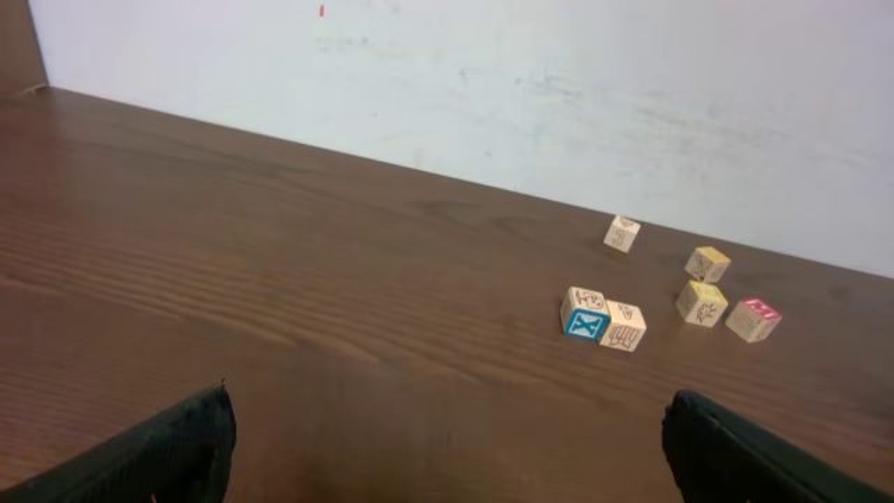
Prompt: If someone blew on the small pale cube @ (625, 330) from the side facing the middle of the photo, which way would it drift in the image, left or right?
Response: right

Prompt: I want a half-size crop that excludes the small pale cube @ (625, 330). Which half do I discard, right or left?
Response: right

